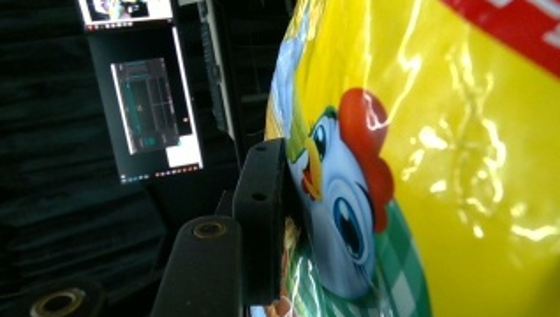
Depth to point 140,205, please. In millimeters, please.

2075 mm

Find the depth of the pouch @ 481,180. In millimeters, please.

50 mm

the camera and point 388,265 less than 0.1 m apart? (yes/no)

yes

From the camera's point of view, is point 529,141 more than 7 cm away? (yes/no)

no

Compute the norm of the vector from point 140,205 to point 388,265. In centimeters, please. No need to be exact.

216 cm

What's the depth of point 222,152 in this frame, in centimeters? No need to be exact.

207 cm

